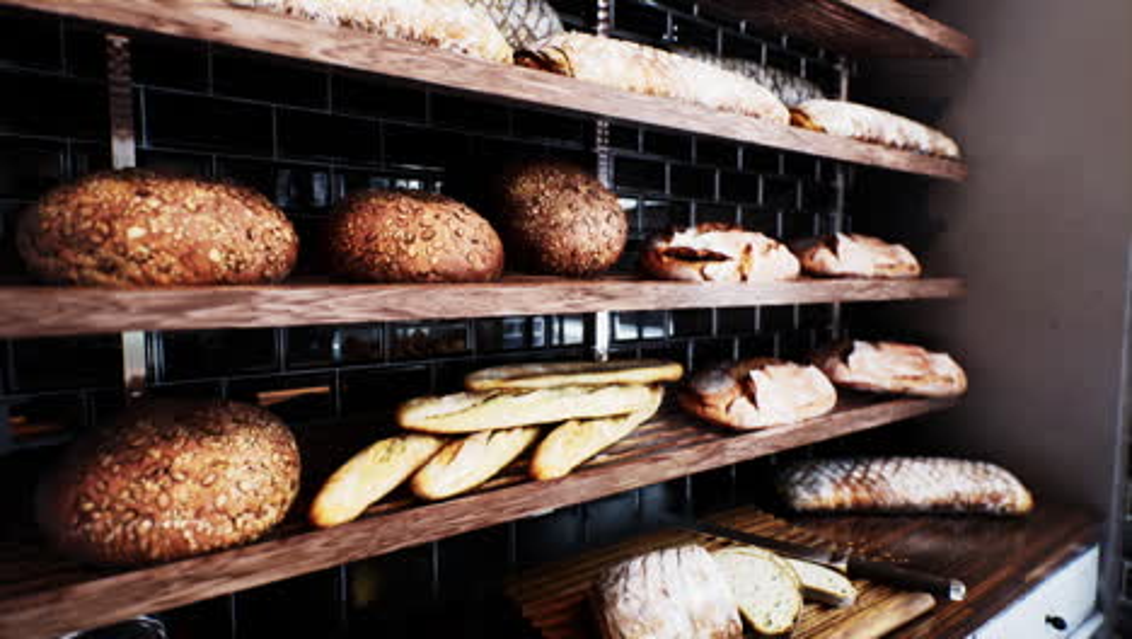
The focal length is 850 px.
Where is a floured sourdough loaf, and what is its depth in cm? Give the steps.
Pixel: (651, 73)
Opposite edges: (518, 52), (789, 112)
Size in the image = √((789 - 518)² + (112 - 52)²) = 278 px
Real size ≈ 33.7 cm
Distance = focal length × real size / size in the image = 850 × 33.7 / 278 = 103.0 cm
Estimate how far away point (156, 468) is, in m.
0.743
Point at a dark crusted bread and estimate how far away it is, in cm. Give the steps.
Pixel: (156, 233)
Opposite edges: (18, 231), (296, 235)
Size in the image = √((296 - 18)² + (235 - 231)²) = 278 px
Real size ≈ 23.9 cm
Distance = focal length × real size / size in the image = 850 × 23.9 / 278 = 73.1 cm
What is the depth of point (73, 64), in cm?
91.3
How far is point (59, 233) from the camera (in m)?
0.708
